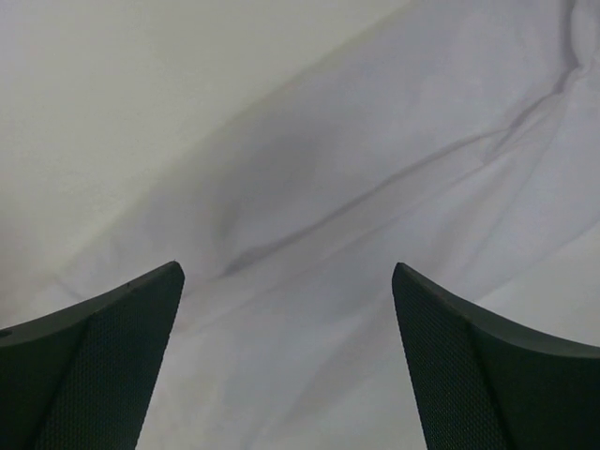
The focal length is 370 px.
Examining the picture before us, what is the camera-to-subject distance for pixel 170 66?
219 millimetres

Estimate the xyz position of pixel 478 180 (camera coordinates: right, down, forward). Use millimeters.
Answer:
(124, -33, 254)

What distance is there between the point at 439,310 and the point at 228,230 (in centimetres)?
16.0

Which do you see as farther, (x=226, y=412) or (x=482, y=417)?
(x=226, y=412)

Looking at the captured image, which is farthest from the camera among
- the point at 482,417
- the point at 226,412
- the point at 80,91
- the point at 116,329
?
the point at 226,412

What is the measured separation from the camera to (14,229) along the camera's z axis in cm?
21.6

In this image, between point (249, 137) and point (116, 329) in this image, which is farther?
point (249, 137)

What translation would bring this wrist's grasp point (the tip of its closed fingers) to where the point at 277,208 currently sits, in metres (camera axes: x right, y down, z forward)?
(-0.009, -0.029, 0.087)

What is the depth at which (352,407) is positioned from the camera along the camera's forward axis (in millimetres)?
259

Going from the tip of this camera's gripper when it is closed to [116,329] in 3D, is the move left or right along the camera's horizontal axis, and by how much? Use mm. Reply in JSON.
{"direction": "left", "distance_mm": 43}

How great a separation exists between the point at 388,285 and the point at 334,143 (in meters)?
0.103

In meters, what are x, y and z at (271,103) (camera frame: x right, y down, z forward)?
(-0.018, -0.078, 0.229)

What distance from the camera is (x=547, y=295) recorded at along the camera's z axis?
0.273 metres

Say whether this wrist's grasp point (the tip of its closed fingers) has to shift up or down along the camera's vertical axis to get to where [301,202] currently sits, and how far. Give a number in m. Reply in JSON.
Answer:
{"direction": "up", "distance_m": 0.033}

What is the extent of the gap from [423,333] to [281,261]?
13.9 cm

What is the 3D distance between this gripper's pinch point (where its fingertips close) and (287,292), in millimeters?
98

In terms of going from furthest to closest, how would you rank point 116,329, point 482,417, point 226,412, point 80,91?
point 226,412 → point 80,91 → point 116,329 → point 482,417

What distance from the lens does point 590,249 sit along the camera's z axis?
0.898ft

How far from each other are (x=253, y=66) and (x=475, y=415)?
21.4cm

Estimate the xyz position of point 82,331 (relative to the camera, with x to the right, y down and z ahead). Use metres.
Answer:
(-0.049, 0.023, 0.083)

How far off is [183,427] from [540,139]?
316 millimetres

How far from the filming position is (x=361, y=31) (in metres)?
0.233

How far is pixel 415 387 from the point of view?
119 millimetres

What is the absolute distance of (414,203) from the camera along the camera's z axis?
0.250 metres

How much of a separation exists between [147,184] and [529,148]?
25.9cm

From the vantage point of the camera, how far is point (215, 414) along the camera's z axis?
0.245m
